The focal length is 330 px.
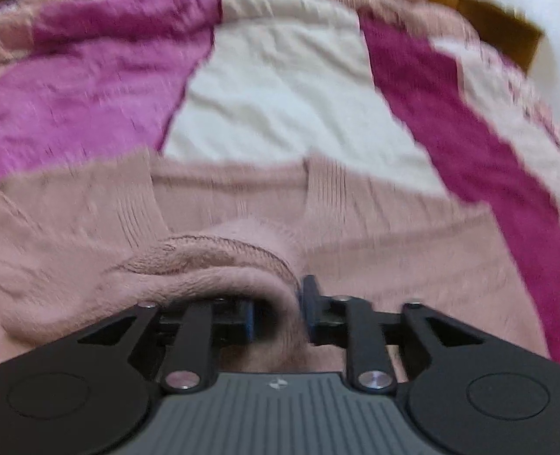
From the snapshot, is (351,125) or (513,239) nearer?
(513,239)

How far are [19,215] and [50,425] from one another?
0.218m

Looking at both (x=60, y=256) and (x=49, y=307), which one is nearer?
(x=49, y=307)

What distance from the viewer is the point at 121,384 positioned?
56 mm

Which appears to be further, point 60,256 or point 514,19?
point 514,19

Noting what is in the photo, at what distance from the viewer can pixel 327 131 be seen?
33.5 centimetres

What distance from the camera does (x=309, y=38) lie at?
1.589 ft

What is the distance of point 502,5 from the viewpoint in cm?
150.9

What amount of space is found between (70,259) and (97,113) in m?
0.218

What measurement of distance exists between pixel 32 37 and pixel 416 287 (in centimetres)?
74.0

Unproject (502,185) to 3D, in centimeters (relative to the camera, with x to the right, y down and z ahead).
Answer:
(25.2, -4.4, 30.5)

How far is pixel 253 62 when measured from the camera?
46.1cm

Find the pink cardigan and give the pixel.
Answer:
[210, 268]

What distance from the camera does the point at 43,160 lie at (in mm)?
246

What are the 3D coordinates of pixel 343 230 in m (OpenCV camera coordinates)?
(0.045, 0.003, 0.228)

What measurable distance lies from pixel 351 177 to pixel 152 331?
21.9 centimetres

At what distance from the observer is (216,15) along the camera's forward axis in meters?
0.510

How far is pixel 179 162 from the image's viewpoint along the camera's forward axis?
0.877 ft
